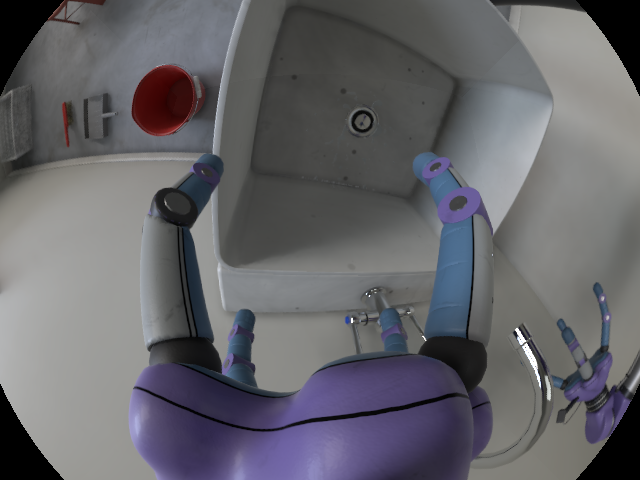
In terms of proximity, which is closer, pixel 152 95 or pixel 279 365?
pixel 279 365

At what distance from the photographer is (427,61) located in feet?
1.209

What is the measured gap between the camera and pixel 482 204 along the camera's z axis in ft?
0.216

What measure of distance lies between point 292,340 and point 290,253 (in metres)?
0.153

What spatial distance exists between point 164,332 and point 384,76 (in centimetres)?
59.0

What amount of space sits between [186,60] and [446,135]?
1103 mm

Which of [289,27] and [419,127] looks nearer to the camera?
[289,27]

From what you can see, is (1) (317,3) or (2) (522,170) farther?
(2) (522,170)

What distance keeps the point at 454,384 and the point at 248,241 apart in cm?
32.9

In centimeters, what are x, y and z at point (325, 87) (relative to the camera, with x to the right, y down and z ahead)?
(1.3, -35.0, 39.8)

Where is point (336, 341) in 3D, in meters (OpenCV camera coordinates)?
(0.030, 0.185, 0.354)

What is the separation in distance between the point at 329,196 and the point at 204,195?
16.89 inches

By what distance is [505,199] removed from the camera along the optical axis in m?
0.344

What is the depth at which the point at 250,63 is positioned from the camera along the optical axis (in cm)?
18.4

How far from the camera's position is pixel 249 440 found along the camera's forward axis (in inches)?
1.11

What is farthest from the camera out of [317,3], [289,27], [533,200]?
[533,200]

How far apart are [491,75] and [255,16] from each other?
1.687 ft

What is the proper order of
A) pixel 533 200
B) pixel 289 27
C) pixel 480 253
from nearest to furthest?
pixel 480 253
pixel 289 27
pixel 533 200

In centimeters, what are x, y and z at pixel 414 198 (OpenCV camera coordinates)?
(30.8, -13.5, 63.4)

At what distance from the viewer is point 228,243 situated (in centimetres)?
29.1

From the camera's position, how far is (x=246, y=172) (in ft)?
1.433

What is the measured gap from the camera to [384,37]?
32.4 centimetres

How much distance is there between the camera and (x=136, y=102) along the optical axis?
1.515 ft
